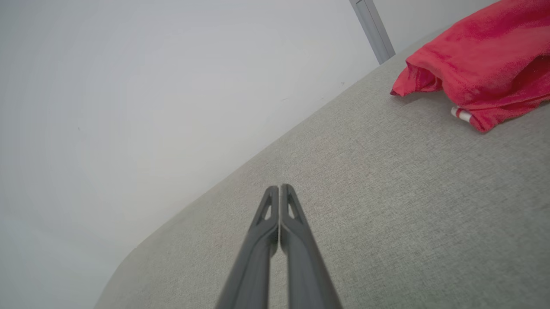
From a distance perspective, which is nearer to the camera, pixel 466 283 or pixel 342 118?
pixel 466 283

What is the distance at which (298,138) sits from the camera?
1.268 feet

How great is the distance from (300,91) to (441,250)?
50.8cm

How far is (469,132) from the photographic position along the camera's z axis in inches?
7.64

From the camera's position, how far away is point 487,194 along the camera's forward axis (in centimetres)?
15.2

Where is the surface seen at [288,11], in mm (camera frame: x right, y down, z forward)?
(33, -343, 508)

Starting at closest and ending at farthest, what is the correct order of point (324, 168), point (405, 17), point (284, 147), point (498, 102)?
point (498, 102), point (324, 168), point (284, 147), point (405, 17)

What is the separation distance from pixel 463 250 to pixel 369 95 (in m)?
0.26

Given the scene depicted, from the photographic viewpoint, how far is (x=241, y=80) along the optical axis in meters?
0.56

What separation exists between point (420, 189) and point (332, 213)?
0.08 metres

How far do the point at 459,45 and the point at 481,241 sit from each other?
0.631 feet

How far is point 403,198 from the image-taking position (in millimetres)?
190

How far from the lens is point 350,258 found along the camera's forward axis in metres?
0.18

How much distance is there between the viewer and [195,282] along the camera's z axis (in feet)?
0.97

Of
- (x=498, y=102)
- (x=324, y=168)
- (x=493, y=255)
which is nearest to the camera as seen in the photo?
(x=493, y=255)

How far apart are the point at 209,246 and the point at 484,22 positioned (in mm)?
437

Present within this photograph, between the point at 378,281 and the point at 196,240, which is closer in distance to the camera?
the point at 378,281

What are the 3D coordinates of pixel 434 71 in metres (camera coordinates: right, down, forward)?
(0.164, -0.086, 0.215)

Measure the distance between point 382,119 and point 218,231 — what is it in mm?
295

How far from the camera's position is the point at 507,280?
0.388 ft

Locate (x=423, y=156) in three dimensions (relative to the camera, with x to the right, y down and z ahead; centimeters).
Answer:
(14.5, 0.2, 20.6)

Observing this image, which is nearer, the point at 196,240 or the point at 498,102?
the point at 498,102

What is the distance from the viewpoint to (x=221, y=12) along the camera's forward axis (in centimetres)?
49.3
